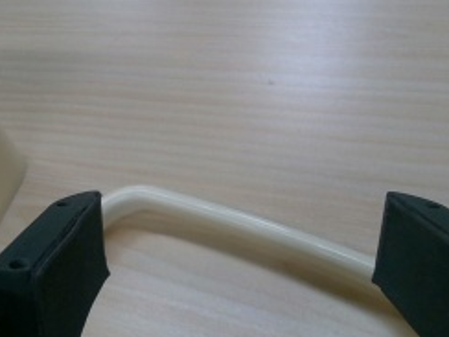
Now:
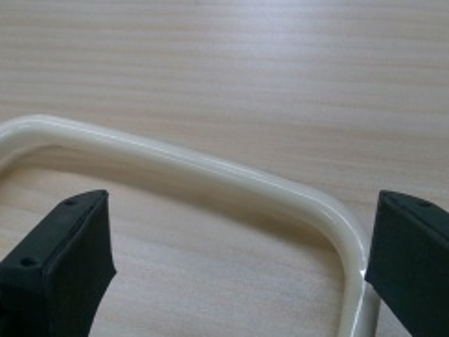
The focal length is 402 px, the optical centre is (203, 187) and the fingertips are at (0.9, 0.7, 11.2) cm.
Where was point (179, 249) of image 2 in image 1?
[268, 311]
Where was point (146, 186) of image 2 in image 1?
[234, 252]
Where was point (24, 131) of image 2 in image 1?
[125, 196]
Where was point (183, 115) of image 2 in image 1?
[264, 187]
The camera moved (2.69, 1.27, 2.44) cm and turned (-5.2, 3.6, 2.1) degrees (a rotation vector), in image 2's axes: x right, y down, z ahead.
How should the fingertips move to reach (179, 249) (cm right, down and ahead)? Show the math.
Match in image 1: (268, 311)
Lens distortion: small
Without the rotation = (268, 311) rotated by (5.2, -3.6, -2.1) degrees = (245, 269)
Disparity in x = 245 - 179 = 66 px
Pixels from centre = 245 - 203 = 42 px
Depth = (focal length * move right - pixels from centre * move ahead) / disparity = (402 * 2.69 - 42 * 2.44) / 66 = (1081.38 - 102.48) / 66 = 978.9 / 66 = 14.8 cm
Right of the camera = (x - centre x) * depth / focal length = (179 - 203) * 14.8 / 402 = -0.9 cm
Down from the camera = (y - centre y) * depth / focal length = (249 - 187) * 14.8 / 402 = 2.3 cm
From the fingertips = (right, down, depth) - fingertips = (-0.9, 2.3, 14.8) - (0.9, 0.7, 11.2) = (-1.8, 1.6, 3.6) cm
Is that point where the fingertips would close? no
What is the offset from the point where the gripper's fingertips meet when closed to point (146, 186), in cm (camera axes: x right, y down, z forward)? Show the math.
Match in image 1: (234, 252)
Lens distortion: small
Without the rotation = (234, 252) rotated by (5.2, -3.6, -2.1) degrees = (210, 214)
Disparity in x = 210 - 146 = 64 px
Pixels from centre = 210 - 203 = 7 px
Depth = (focal length * move right - pixels from centre * move ahead) / disparity = (402 * 2.69 - 7 * 2.44) / 64 = (1081.38 - 17.08) / 64 = 1064.3 / 64 = 16.6 cm
Right of the camera = (x - centre x) * depth / focal length = (146 - 203) * 16.6 / 402 = -2.4 cm
Down from the camera = (y - centre y) * depth / focal length = (186 - 187) * 16.6 / 402 = 0.0 cm
From the fingertips = (right, down, depth) - fingertips = (-2.4, 0.0, 16.6) - (0.9, 0.7, 11.2) = (-3.3, -0.7, 5.4) cm
Is that point where the fingertips would close? no
